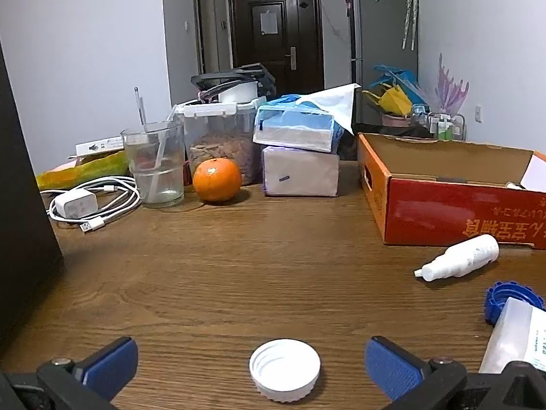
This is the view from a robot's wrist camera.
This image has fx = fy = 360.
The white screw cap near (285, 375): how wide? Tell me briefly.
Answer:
Measured across, the white screw cap near (285, 375) comes to 4.2 cm.
